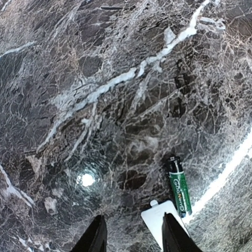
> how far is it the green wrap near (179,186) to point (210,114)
5.2 centimeters.
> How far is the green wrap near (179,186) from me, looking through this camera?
10.6 centimeters.
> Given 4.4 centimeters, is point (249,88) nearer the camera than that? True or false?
False.
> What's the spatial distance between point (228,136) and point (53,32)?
15.3 centimeters.
